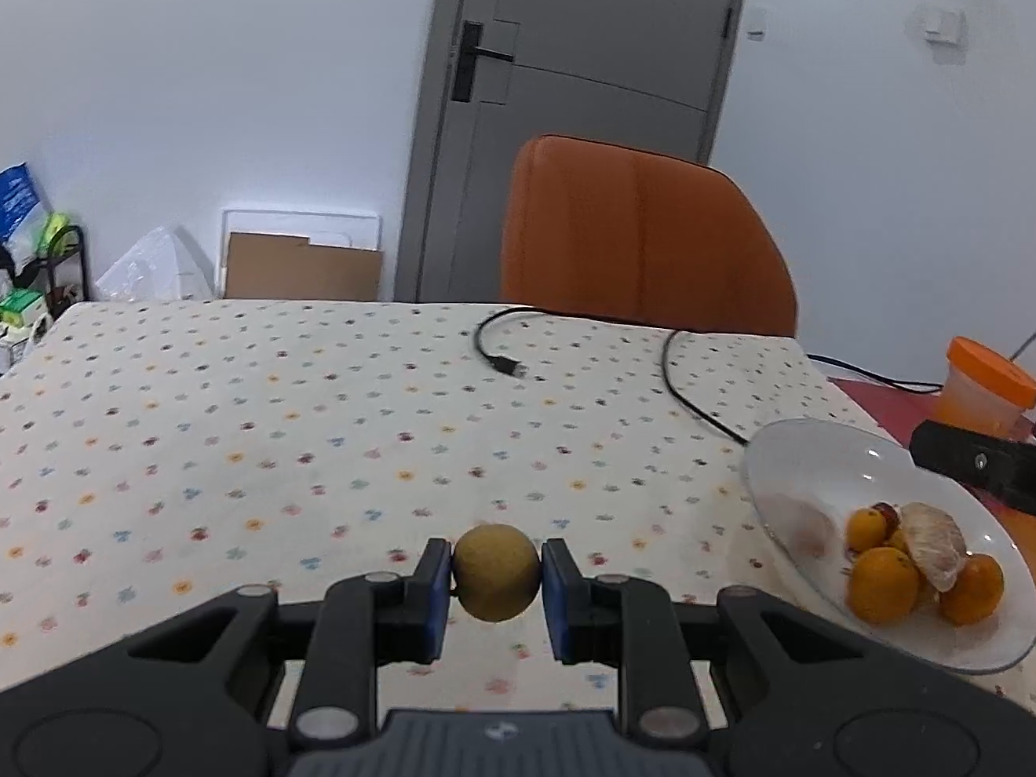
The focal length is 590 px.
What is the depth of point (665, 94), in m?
1.525
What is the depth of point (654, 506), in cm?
30.5
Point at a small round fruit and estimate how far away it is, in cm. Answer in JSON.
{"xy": [882, 585], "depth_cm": 23.1}
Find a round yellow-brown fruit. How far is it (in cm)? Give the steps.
Location: (494, 557)
Endpoints: (496, 524), (496, 621)
Apparent size = 621 - 524 = 97 px
True size: about 2.4 cm
Depth = focal length * true size / apparent size = 590 * 2.4 / 97 = 14.6 cm
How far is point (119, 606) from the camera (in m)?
0.190
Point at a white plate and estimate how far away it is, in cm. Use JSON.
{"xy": [804, 465], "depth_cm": 32.7}
